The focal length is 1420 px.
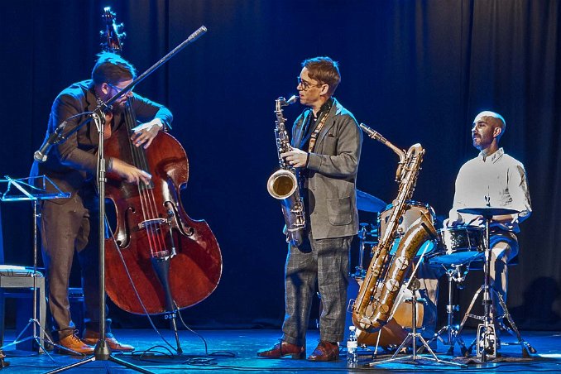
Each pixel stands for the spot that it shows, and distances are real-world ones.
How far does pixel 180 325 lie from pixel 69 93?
13.7ft

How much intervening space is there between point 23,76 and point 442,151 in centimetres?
384

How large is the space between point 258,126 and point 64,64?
71.6 inches

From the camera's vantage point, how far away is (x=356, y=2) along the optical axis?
509 inches

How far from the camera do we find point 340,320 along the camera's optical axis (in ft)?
27.7

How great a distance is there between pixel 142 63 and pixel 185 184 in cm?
439

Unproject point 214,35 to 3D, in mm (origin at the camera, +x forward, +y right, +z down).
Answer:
(12736, -591, -1356)

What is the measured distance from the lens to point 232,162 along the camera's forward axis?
1278cm

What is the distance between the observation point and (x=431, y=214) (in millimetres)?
9069

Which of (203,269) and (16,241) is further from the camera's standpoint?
(16,241)

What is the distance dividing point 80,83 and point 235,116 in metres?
3.75

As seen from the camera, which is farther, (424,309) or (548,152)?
(548,152)

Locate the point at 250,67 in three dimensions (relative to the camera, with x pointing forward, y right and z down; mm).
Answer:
(12805, -273, -1080)

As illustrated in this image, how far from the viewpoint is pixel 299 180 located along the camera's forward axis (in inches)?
342

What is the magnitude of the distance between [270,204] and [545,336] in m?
2.70

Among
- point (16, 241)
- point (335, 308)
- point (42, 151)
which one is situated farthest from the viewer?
point (16, 241)

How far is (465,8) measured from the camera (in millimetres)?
13033

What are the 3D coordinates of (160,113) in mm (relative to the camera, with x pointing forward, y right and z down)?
(9034, -762, -466)

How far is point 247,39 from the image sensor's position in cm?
1281

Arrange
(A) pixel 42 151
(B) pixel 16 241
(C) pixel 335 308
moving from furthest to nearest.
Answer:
(B) pixel 16 241 > (C) pixel 335 308 > (A) pixel 42 151

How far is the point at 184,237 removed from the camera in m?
8.15

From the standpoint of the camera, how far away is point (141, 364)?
25.9ft

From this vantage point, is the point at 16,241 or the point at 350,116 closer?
the point at 350,116
